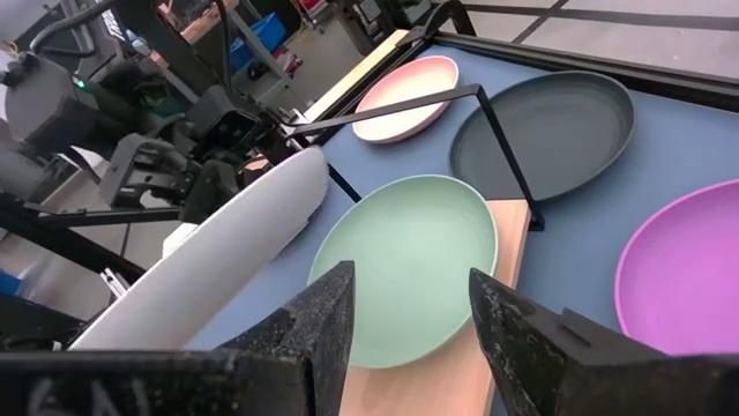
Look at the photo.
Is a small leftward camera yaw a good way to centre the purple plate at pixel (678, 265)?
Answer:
No.
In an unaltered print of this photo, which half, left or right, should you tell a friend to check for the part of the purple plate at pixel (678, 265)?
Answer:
Right.
